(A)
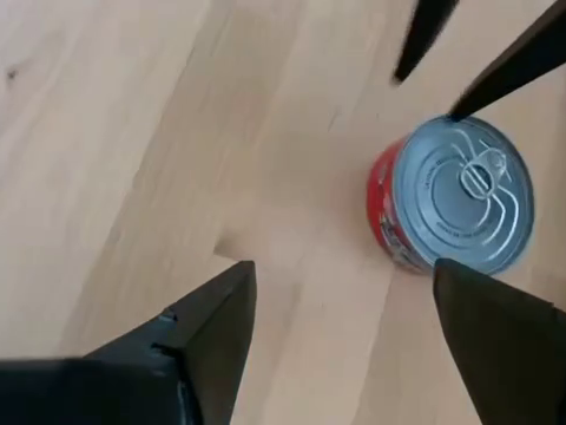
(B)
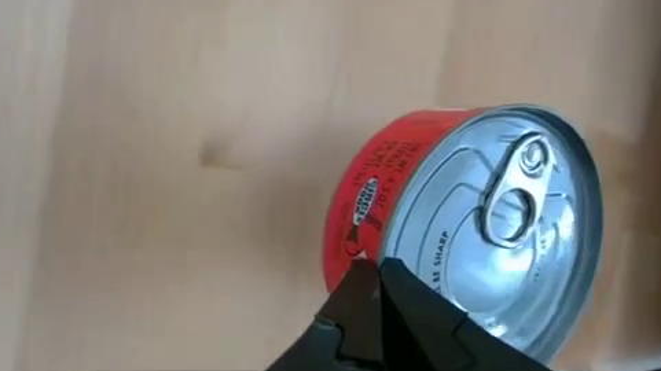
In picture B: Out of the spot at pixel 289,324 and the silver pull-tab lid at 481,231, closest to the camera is the silver pull-tab lid at 481,231.
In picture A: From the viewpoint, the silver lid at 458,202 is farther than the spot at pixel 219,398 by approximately 10 centimetres.
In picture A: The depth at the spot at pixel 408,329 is 20 centimetres.
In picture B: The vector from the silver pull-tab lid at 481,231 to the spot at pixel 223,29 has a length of 11 centimetres.
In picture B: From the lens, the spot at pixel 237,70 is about 16 centimetres away.
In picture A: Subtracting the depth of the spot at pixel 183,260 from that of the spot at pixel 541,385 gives -12 centimetres.
